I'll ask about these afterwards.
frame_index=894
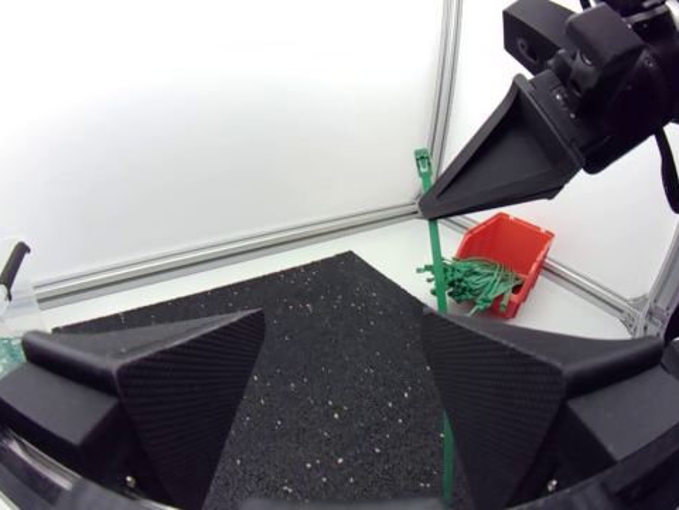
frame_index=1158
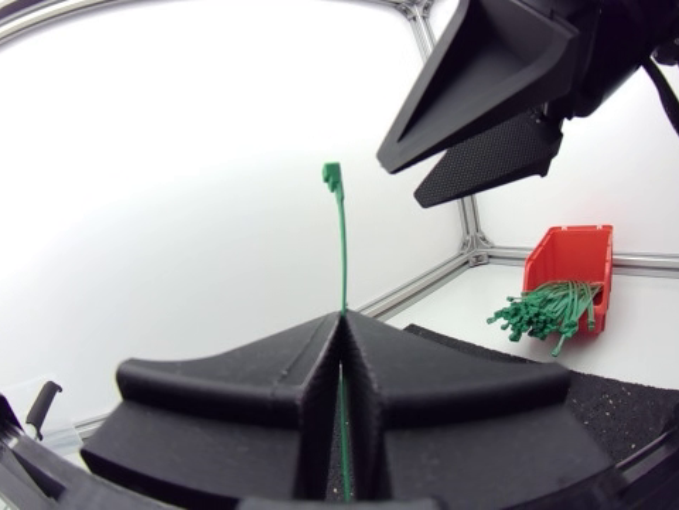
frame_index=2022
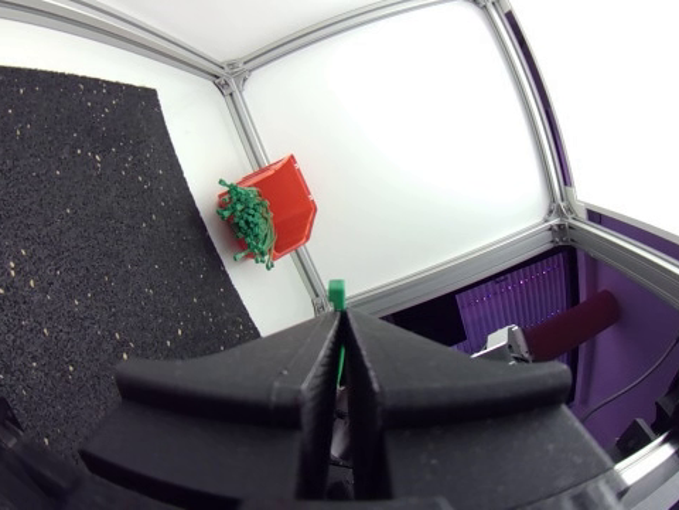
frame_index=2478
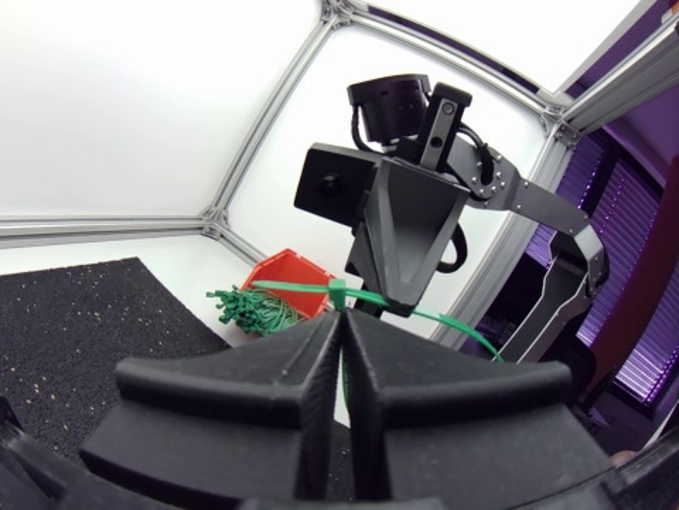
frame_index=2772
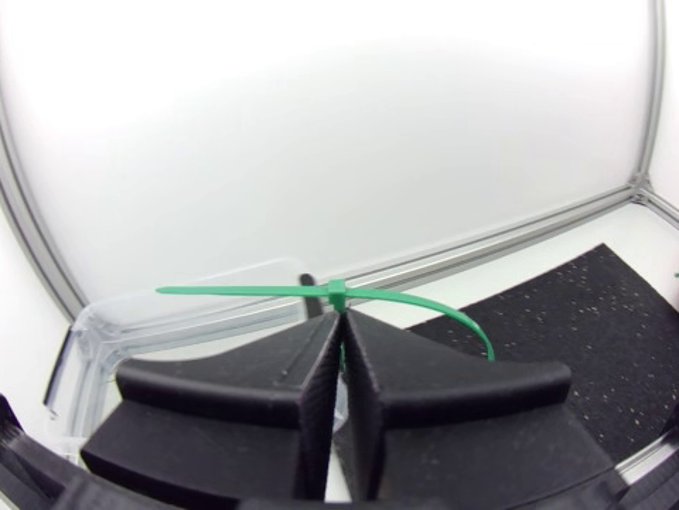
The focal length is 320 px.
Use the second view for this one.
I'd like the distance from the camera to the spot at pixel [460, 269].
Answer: 81.1 cm
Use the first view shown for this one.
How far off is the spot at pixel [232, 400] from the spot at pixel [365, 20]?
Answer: 75.4 cm
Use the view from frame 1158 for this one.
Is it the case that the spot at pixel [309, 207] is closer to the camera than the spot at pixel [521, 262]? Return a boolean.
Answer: true
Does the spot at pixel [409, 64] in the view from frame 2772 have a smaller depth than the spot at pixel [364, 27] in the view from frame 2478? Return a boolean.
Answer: true
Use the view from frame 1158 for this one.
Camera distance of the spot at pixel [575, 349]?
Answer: 37.3 cm
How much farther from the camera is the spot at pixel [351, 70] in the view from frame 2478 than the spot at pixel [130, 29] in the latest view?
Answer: 54.1 cm
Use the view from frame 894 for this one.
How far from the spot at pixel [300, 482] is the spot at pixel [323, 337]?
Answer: 21.9 cm
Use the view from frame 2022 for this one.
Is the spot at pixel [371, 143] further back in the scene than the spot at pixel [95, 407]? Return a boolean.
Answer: true
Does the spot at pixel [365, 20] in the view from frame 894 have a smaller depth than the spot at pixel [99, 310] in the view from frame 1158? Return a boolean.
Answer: false
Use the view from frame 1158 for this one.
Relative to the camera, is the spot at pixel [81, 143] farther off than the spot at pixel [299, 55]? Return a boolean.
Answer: false
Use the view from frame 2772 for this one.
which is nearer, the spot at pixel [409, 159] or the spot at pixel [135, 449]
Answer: the spot at pixel [135, 449]
